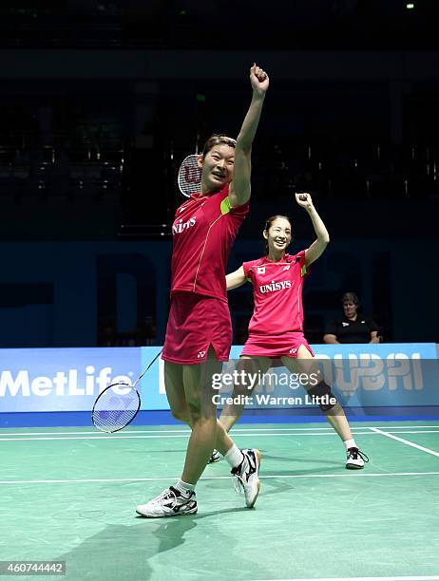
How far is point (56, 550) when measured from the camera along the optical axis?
3.39 meters

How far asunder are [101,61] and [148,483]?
597 inches

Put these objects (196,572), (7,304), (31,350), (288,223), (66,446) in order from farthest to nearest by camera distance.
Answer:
(7,304)
(31,350)
(66,446)
(288,223)
(196,572)

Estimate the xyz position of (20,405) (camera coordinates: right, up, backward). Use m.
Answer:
(-2.04, -1.18, -8.61)

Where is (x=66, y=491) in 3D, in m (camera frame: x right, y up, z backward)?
(-0.88, -1.15, -4.82)

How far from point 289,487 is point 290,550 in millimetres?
1510

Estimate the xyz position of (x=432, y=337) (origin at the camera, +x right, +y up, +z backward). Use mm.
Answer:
(3435, -757, -13539)

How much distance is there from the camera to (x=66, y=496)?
4.63m

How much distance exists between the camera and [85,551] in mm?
3381

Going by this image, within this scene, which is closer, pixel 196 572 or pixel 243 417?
pixel 196 572

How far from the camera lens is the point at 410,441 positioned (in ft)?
22.6

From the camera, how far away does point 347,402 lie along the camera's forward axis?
8.92 m

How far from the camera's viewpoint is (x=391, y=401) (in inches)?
350

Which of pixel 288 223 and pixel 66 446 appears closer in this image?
pixel 288 223

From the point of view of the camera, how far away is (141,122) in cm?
1920

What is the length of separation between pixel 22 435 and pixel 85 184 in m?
8.25

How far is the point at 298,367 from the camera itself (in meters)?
5.84

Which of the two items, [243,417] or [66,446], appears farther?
[243,417]

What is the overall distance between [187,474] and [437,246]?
10148 mm

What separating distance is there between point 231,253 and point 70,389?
4811mm

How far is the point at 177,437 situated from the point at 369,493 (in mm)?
3126

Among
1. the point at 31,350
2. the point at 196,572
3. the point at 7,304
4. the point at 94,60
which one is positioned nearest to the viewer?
the point at 196,572

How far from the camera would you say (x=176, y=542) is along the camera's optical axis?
137 inches
